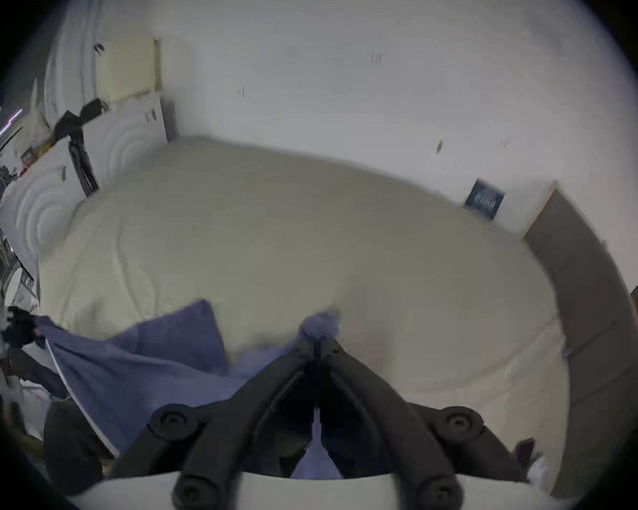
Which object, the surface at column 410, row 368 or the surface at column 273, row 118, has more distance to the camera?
The surface at column 273, row 118
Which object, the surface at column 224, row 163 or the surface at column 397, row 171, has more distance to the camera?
The surface at column 397, row 171
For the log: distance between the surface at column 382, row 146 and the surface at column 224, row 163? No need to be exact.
660 mm
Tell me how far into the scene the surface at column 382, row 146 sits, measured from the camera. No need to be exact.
769 mm
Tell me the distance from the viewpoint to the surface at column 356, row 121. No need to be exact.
734 mm
